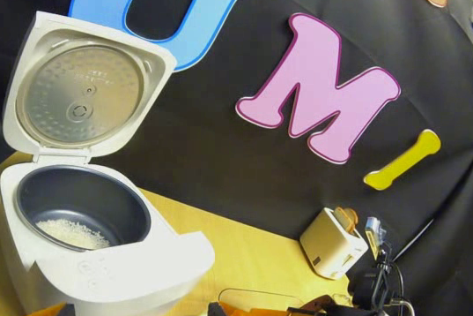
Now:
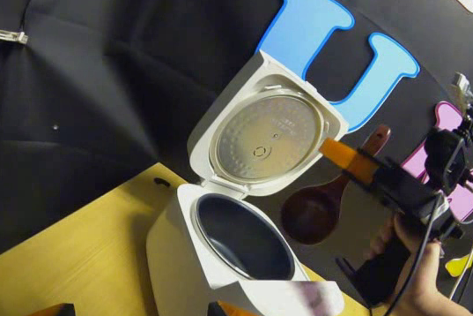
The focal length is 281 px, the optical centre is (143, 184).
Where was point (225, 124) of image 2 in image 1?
[23, 94]
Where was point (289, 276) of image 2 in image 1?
[144, 235]
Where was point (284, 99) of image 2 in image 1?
[80, 51]
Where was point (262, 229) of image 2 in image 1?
[114, 188]
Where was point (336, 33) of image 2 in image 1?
out of view
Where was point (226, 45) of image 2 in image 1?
hidden
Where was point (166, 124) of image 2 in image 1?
hidden
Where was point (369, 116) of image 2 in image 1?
[208, 44]
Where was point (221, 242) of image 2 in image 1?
[77, 212]
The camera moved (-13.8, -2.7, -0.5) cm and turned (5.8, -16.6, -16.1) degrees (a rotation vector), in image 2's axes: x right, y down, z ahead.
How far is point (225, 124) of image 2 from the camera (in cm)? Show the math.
Match in image 1: (23, 94)
Lens distortion: too large to triangulate
Depth by eye ≈ 39.0 cm
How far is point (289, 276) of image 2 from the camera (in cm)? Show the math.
Match in image 1: (144, 235)
Lens distortion: too large to triangulate
Depth by eye ≈ 36.1 cm
